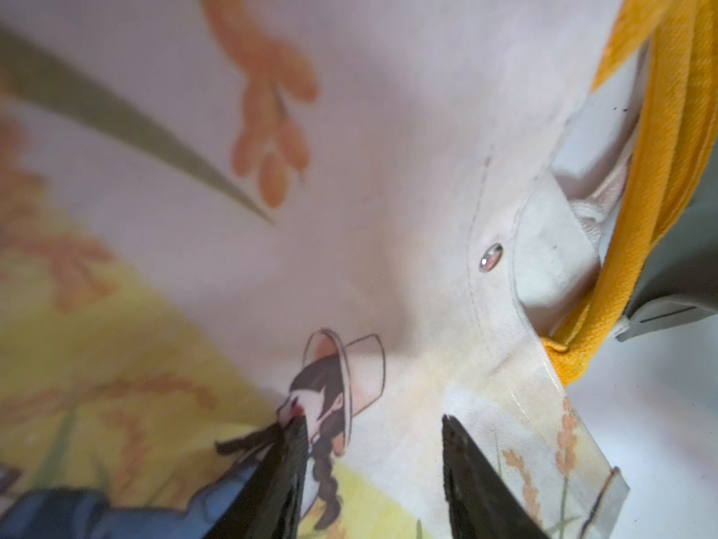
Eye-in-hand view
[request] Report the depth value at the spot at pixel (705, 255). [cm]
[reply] Estimated at 18.8 centimeters.
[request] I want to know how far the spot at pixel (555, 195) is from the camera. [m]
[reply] Approximately 0.137 meters.
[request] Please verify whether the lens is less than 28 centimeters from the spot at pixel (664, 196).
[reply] Yes
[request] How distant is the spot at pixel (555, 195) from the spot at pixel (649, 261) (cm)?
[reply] roughly 13.1 centimeters
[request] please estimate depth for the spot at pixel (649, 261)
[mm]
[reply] I'd say 202 millimeters.
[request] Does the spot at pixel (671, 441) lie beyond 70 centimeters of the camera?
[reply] No
